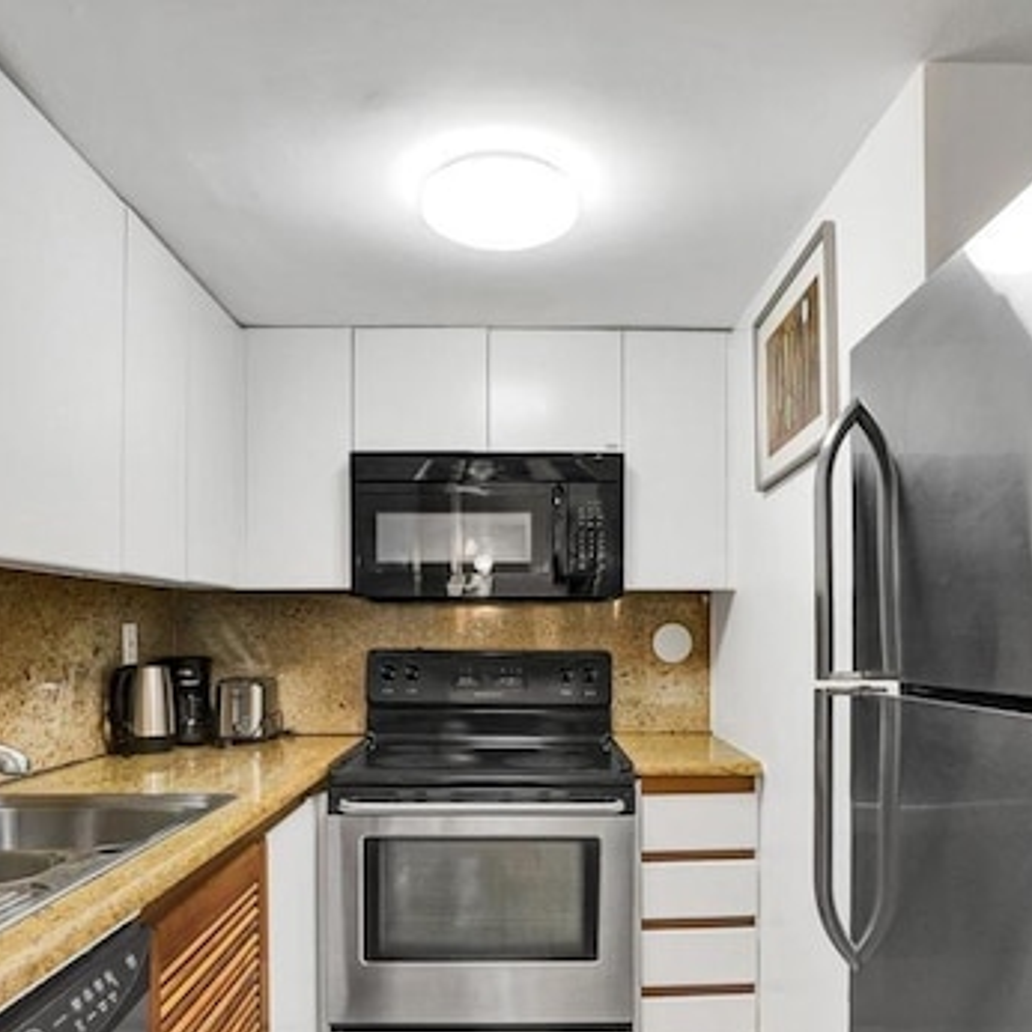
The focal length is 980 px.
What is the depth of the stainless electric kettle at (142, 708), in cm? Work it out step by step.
Edges: (142, 662), (142, 754)
Actual span ≈ 25.2 cm
Span in pixels = 754 − 662 = 92 px
Depth = focal length × actual span ÷ span in pixels = 980 × 25.2 ÷ 92 = 268.4 cm
